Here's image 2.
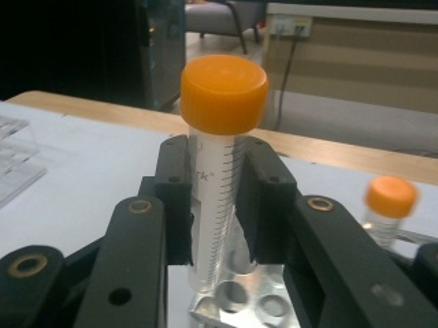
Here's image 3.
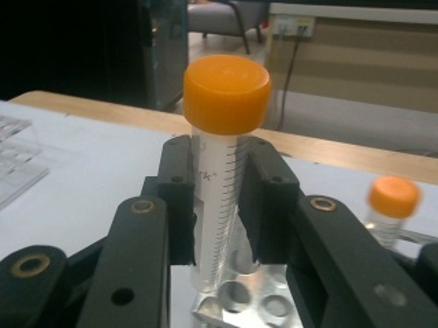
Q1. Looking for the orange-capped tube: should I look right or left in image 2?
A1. Right

